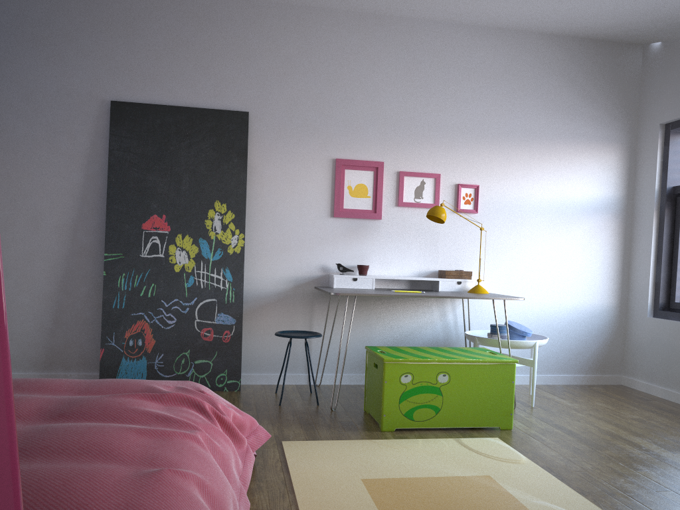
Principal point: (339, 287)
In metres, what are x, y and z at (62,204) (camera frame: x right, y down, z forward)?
(-1.95, -0.58, 4.12)

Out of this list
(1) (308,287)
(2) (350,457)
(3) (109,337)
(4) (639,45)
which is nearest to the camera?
(2) (350,457)

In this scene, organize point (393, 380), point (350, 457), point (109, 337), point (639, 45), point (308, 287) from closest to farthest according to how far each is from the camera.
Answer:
point (350, 457)
point (393, 380)
point (109, 337)
point (308, 287)
point (639, 45)

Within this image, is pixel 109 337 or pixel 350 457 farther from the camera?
pixel 109 337

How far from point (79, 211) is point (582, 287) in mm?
3948

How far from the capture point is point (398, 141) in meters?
4.53

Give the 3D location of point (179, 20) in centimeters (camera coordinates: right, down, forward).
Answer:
(-115, -190, 420)

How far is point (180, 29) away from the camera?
4.20 meters

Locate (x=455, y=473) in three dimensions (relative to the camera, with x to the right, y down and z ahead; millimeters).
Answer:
(530, 850, 2691)

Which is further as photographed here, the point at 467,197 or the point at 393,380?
the point at 467,197

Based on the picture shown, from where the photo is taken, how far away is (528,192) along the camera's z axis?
4.74 meters

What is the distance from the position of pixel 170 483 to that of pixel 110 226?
3088 millimetres

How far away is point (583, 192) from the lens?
15.8 ft

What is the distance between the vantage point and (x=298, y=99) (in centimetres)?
437

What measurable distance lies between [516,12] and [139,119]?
270 centimetres

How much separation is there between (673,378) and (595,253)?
3.72 ft

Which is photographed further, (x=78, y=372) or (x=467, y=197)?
(x=467, y=197)

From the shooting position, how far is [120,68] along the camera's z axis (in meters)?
4.14

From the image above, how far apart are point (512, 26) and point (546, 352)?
2.58 metres

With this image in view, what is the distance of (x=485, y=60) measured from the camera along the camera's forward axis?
4616mm

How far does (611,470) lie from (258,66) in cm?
348

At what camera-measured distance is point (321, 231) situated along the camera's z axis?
4.46 meters

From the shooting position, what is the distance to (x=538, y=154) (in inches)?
186
